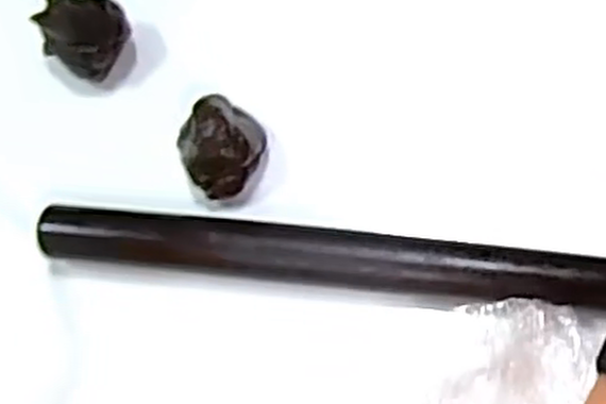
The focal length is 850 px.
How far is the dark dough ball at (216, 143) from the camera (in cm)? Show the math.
Edges: (220, 94), (220, 206)
Real size: about 5.3 cm
Size in the image = 206 - 94 = 112 px
Depth = focal length * real size / size in the image = 850 * 5.3 / 112 = 40.2 cm
